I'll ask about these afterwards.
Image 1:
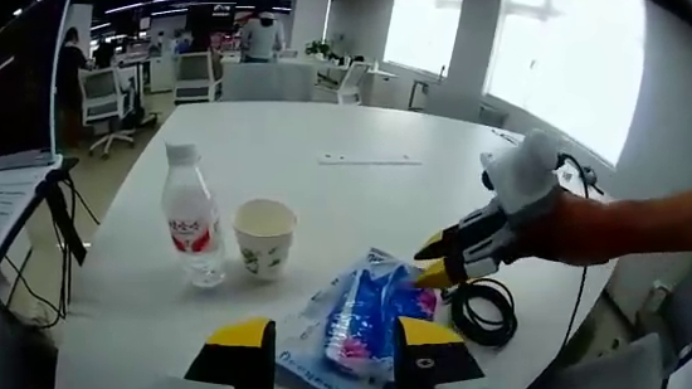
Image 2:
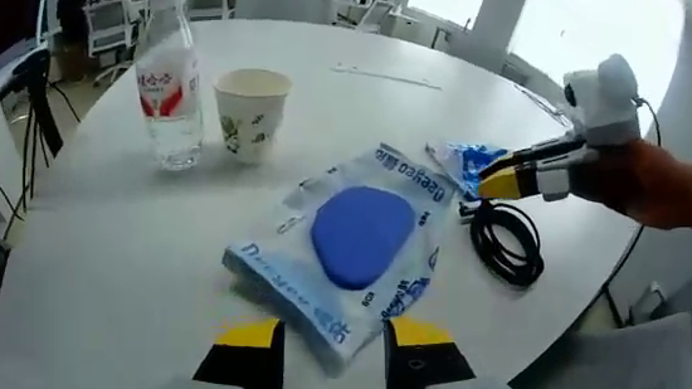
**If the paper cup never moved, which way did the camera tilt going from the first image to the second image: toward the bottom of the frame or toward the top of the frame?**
Toward the bottom of the frame.

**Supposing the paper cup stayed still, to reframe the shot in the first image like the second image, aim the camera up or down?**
Down.

